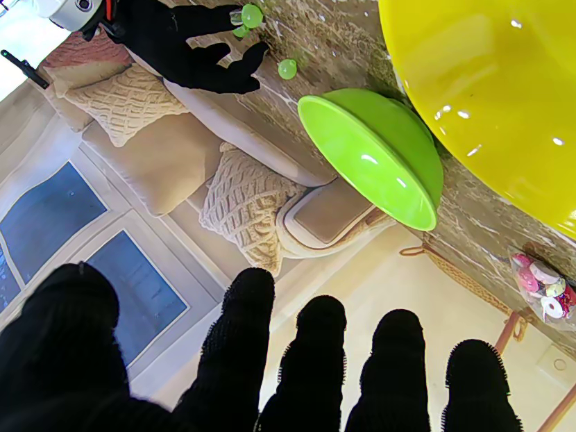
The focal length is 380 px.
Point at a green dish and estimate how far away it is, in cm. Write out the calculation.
Position in the image: (371, 137)
Edge pixels: (322, 95), (439, 200)
Size in pixels = √((439 − 322)² + (200 − 95)²) = 157 px
Real size ≈ 11.0 cm
Distance from the camera = focal length × real size / size in pixels = 380 × 11.0 / 157 = 26.6 cm
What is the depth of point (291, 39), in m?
0.333
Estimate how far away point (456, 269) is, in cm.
52.3
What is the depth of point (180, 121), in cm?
78.9
